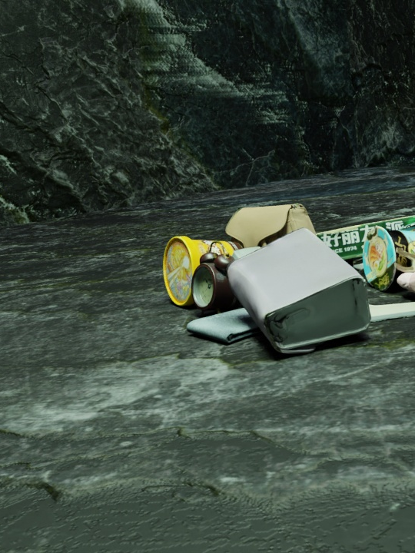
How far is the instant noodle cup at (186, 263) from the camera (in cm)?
122.5
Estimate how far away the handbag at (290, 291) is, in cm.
97.2
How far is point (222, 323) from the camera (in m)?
1.03
